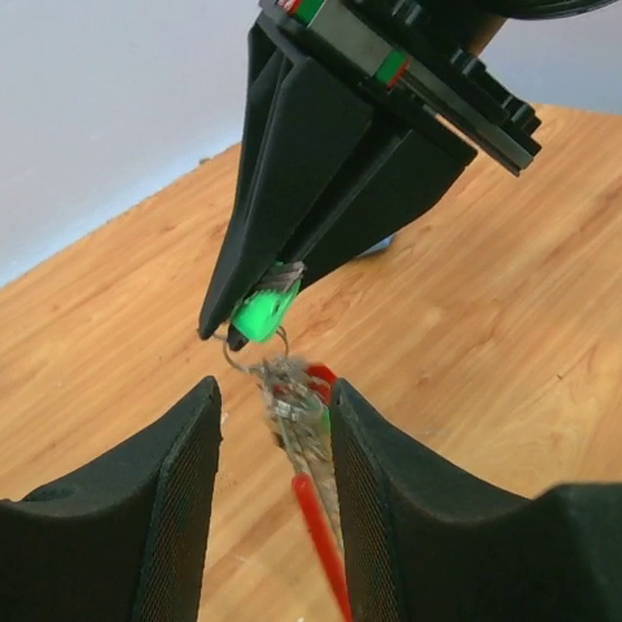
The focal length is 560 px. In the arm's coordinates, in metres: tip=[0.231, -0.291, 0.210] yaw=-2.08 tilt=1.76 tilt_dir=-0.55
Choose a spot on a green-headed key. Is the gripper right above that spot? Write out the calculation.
Green-headed key: pixel (267, 312)
Going straight down, the gripper lands: below the image
Offset right in the image: about 0.001 m
Offset up in the image: about 0.017 m
Image right, in the arm's axes = (cos(yaw), sin(yaw)) = (cos(-2.08), sin(-2.08)) = (-0.487, -0.873)
Image up, in the arm's axes = (-sin(yaw), cos(yaw)) = (0.873, -0.487)
Move = offset right * image right + offset up * image up = 0.001 * (-0.487, -0.873) + 0.017 * (0.873, -0.487) = (0.014, -0.009) m
Target = tip + move = (0.231, -0.291) + (0.014, -0.009) = (0.245, -0.300) m
Distance to move = sqrt(0.014^2 + (-0.009)^2) = 0.017 m
Lined up (within 0.02 m)? 0.017 < 0.02, so yes
